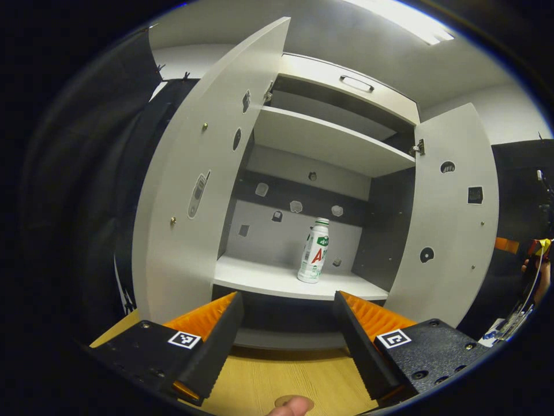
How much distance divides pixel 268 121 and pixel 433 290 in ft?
2.11

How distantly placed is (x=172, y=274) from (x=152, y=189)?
10.8cm

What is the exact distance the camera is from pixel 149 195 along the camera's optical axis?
0.12m

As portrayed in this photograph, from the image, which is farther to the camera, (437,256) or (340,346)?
(340,346)

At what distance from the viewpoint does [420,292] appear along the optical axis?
30.4cm

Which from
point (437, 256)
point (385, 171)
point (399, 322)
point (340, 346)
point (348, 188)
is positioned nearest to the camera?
point (399, 322)

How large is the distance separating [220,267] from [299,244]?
12.59 inches

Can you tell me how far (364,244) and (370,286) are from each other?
20.2 cm

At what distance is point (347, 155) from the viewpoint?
1.809 ft

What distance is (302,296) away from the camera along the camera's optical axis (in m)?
0.40

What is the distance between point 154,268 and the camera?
124 mm

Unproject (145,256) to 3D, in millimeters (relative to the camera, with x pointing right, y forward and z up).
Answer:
(-103, 112, -41)

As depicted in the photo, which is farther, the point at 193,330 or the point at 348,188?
the point at 348,188

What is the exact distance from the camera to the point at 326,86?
0.42m

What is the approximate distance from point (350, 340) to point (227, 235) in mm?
571

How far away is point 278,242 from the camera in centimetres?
66.6

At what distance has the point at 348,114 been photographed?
1.754 feet

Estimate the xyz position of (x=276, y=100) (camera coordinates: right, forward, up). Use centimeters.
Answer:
(-0.8, 55.4, 43.2)

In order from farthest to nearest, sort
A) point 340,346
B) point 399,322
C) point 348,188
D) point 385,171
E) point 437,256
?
point 348,188 → point 385,171 → point 340,346 → point 437,256 → point 399,322

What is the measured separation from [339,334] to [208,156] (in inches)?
26.81

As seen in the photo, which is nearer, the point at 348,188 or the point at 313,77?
the point at 313,77

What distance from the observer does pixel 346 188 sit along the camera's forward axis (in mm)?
682

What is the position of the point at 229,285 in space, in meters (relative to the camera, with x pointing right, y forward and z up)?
(-0.111, 0.382, -0.201)
